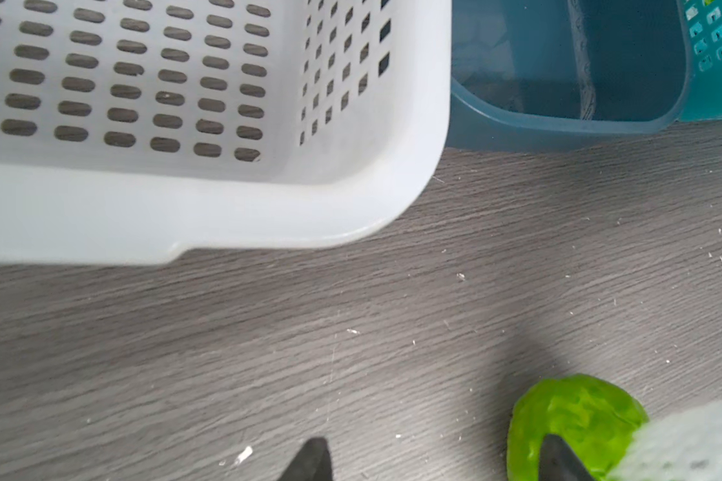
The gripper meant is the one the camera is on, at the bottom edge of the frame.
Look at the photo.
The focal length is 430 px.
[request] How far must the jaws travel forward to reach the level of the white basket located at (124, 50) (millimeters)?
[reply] 132 mm
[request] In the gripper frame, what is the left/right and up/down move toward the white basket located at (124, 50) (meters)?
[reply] Left by 0.13 m; up by 0.06 m
